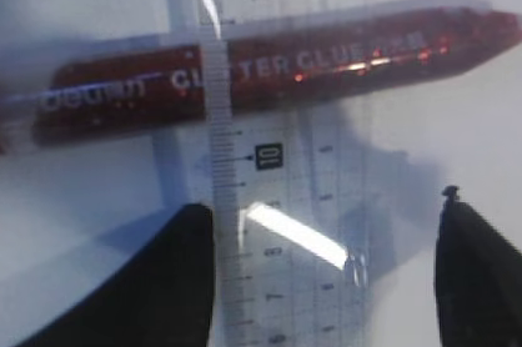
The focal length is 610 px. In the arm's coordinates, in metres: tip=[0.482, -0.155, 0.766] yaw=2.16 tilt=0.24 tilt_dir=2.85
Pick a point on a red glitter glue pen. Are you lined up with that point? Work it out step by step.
Red glitter glue pen: at (291, 63)
Going straight down, the gripper lands at: (325, 243)
Gap right in the picture ≈ -0.007 m
Gap up in the picture ≈ 0.038 m
Picture right, in the arm's axes = (cos(yaw), sin(yaw)) = (cos(2.16), sin(2.16)) = (-0.556, 0.831)
Picture up, in the arm's axes = (-sin(yaw), cos(yaw)) = (-0.831, -0.556)
Move = gap right · picture right + gap up · picture up = -0.007 · (-0.556, 0.831) + 0.038 · (-0.831, -0.556) = (-0.028, -0.027) m
Goal = tip + move = (0.482, -0.155) + (-0.028, -0.027) = (0.454, -0.182) m
Length of the move = √((-0.028)² + (-0.027)²) = 0.039 m
Lined up (within 0.02 m)? 0.039 ≥ 0.02, so no
